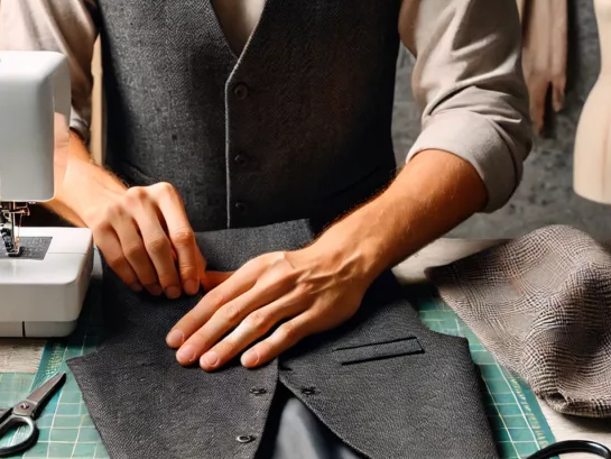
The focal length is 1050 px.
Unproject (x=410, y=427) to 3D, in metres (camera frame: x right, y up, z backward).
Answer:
(0.12, -0.22, -1.17)

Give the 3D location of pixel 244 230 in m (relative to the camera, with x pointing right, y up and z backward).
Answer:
(-0.09, 0.00, -1.62)

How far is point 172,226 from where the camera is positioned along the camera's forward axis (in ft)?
4.76

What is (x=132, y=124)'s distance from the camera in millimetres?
1906

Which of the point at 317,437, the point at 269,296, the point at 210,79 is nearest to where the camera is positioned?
the point at 317,437

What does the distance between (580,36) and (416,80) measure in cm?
217

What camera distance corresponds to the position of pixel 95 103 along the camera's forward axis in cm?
347

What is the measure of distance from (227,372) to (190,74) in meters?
0.67

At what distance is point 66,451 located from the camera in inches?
44.7

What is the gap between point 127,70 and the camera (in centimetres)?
184

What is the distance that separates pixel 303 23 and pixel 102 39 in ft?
1.31

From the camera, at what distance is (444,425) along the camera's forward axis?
117cm

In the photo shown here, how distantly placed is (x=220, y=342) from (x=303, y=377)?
4.7 inches

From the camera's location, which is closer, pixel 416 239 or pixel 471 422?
pixel 471 422

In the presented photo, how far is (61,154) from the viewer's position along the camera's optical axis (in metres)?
1.40

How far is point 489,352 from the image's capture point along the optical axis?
4.62 ft

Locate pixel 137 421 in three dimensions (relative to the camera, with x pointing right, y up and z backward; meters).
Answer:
(-0.19, -0.22, -1.17)

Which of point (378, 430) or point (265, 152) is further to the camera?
point (265, 152)

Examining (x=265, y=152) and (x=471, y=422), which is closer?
(x=471, y=422)

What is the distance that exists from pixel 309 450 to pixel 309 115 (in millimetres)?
820

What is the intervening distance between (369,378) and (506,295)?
322 mm

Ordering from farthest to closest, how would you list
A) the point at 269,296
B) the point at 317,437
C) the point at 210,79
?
1. the point at 210,79
2. the point at 269,296
3. the point at 317,437

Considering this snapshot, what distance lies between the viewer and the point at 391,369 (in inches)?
51.0
